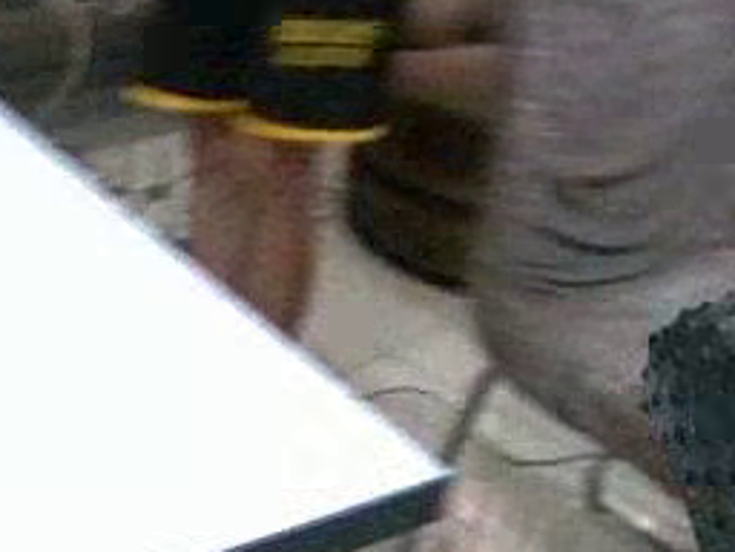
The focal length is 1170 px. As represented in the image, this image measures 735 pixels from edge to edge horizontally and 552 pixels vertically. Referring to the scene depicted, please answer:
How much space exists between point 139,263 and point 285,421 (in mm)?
115

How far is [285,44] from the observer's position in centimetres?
116.0

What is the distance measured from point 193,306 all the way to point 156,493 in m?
0.12

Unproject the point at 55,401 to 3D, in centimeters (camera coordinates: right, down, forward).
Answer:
(-10.3, 4.1, 37.5)

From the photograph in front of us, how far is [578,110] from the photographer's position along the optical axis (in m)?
1.07

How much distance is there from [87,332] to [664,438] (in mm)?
335

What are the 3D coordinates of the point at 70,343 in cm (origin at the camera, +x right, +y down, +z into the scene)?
(-10.6, 2.4, 40.7)

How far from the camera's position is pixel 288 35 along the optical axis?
115.7 cm

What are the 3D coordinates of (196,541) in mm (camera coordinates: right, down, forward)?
(-49, 76, 333)

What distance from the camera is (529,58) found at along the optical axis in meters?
1.03

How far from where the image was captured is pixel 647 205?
1.13m

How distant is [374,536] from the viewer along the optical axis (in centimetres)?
38.3

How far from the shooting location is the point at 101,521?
330 mm

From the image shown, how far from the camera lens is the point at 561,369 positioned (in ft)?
3.32

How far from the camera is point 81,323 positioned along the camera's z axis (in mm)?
420
